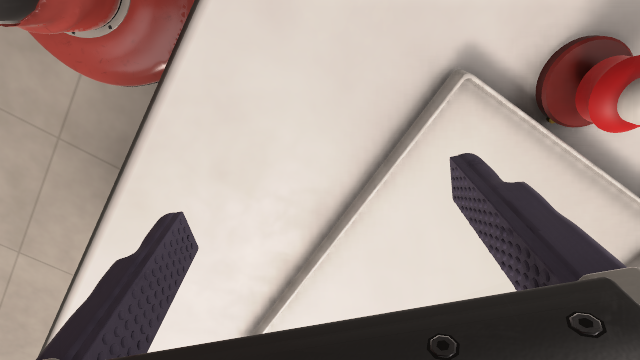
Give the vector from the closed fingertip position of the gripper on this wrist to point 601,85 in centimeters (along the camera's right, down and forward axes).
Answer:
(17.1, -6.7, 6.7)

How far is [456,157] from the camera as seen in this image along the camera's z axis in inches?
5.54

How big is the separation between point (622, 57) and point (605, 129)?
1.74 inches

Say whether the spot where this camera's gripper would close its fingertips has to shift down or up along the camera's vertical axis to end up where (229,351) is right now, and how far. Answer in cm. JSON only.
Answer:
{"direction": "down", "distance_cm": 1.9}

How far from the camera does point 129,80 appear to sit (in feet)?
2.01

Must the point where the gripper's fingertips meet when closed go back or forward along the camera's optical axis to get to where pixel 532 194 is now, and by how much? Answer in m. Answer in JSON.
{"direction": "back", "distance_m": 0.046}

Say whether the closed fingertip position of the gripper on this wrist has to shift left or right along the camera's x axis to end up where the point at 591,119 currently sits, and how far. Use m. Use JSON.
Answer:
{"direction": "right", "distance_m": 0.174}

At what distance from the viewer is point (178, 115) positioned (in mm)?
275

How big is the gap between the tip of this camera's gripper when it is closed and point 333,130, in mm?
138

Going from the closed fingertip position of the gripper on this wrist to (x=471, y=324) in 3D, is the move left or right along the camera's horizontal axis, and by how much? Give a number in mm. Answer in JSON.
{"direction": "right", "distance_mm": 25}

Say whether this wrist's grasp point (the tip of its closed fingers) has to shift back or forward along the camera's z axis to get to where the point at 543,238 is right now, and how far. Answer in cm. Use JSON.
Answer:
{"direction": "back", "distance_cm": 6.4}

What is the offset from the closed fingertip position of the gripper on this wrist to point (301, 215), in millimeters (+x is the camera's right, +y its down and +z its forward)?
(-15, 20, 161)

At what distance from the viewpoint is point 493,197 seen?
11.1 centimetres

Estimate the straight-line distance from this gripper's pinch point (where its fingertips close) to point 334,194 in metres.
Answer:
0.15

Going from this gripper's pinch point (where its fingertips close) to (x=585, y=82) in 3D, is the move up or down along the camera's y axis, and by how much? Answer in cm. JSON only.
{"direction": "up", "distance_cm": 7.3}

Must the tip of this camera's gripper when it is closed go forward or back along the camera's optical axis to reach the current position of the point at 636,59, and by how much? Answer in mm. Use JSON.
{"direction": "forward", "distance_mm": 61}

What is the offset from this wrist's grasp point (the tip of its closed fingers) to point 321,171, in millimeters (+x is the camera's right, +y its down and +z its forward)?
(3, -17, 143)

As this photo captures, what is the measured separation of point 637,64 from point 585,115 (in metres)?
0.04

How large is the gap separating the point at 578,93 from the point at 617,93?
2.4 centimetres

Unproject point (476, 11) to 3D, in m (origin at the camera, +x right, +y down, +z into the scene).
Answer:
(0.106, -0.114, 0.246)
